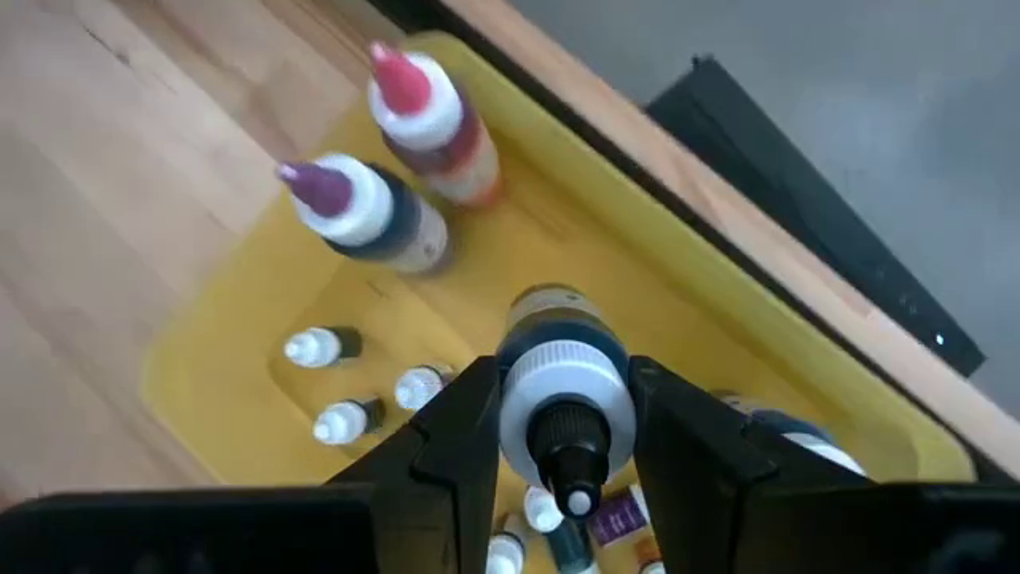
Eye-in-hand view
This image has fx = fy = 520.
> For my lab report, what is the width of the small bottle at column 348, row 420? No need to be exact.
2 cm.
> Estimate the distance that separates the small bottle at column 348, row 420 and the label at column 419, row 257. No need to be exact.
8 cm.
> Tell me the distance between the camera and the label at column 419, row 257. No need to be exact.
22 cm.
